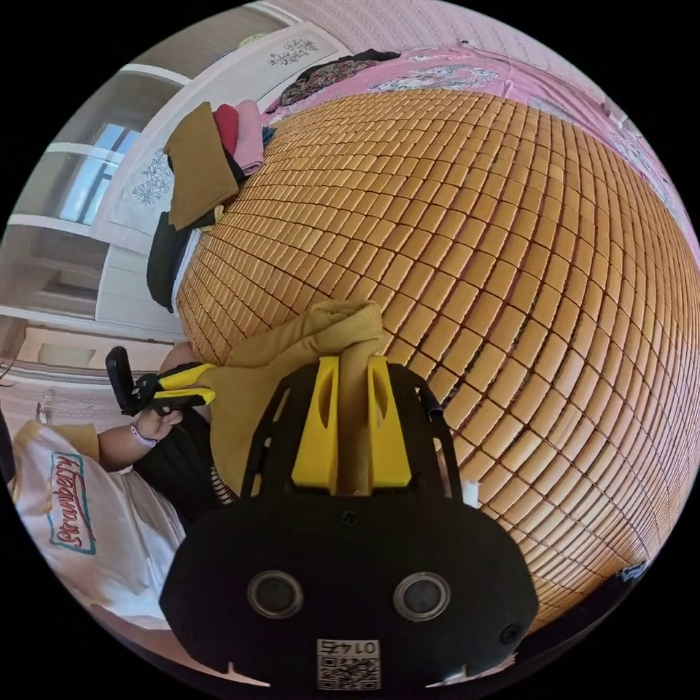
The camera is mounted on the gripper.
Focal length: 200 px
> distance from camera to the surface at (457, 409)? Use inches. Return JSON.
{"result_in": 5.8}
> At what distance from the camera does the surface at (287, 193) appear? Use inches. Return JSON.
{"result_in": 10.9}
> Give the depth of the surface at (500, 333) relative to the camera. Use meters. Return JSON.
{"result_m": 0.136}
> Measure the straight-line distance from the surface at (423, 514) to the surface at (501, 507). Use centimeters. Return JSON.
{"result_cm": 16.0}
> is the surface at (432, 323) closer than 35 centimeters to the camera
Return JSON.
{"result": true}
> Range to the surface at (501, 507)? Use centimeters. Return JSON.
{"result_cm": 11.7}
